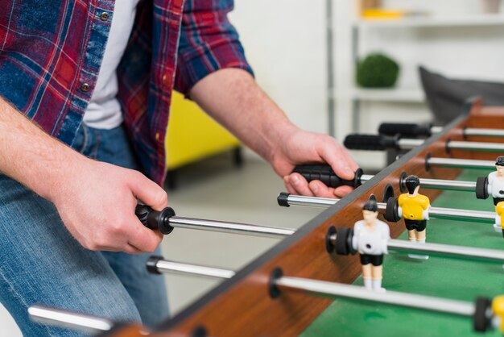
<question>Camera distance of the black plastic bearing at (x=481, y=314)? Report lengths in cm. Format: JSON</question>
<answer>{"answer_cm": 93.4}</answer>
<question>From the viewpoint of this shot, is the white jersey player figure at (x=371, y=245) under 300cm away? Format: JSON</question>
<answer>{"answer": true}</answer>
<question>Which of these is closer to the viewer: the surface at (x=51, y=65) or the surface at (x=466, y=286)? Format: JSON</question>
<answer>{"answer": "surface at (x=466, y=286)"}</answer>
<question>What's the range from the camera to the surface at (x=100, y=225)? Report lengths in cm. Format: JSON</question>
<answer>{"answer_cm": 116.7}</answer>
<question>The surface at (x=6, y=238) is how far from the camera? Report lengths in cm. Format: JSON</question>
<answer>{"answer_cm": 129.3}</answer>
